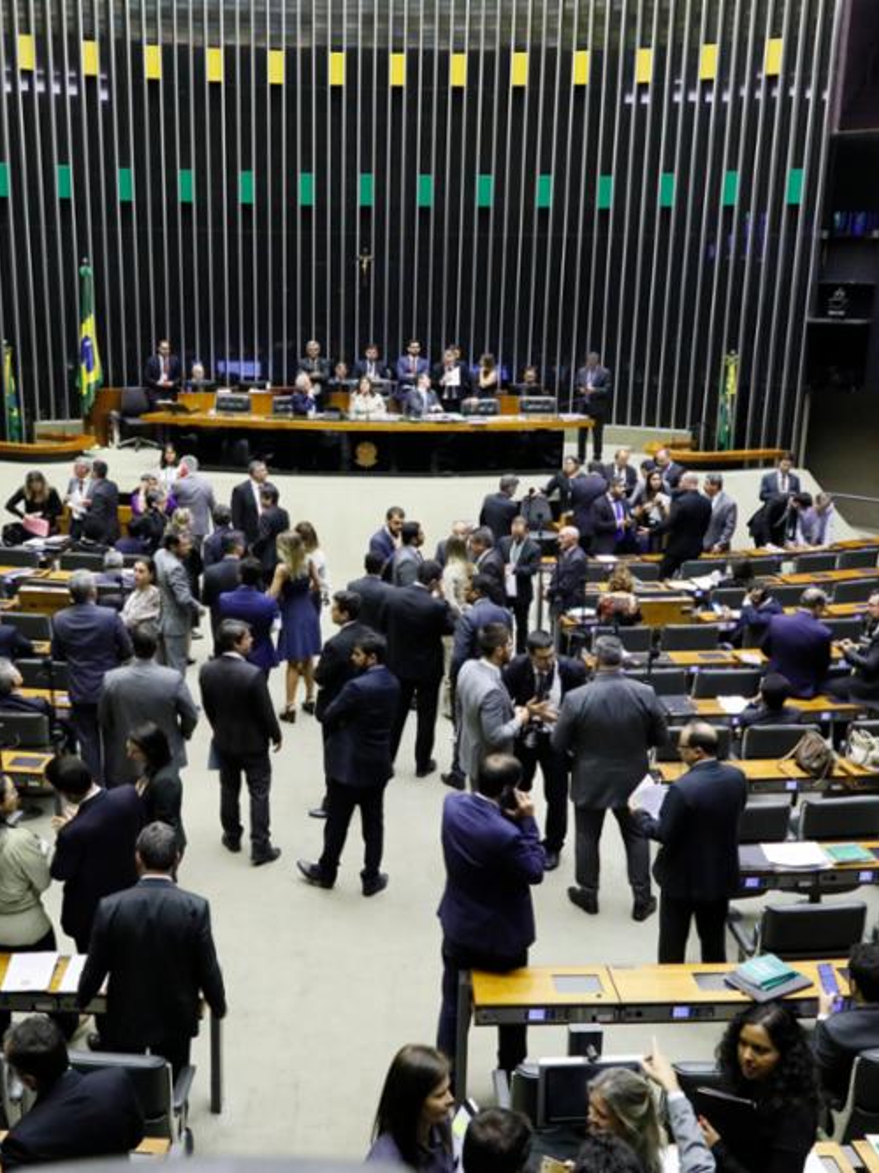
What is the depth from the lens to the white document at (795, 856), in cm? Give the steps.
Edge pixels: (763, 855), (828, 855)
True size parallel to the image plane ≈ 30.1 cm
Size in the image = 828 - 763 = 65 px
Focal length ≈ 1260 px
Distance = focal length * true size / size in the image = 1260 * 30.1 / 65 = 583.5 cm
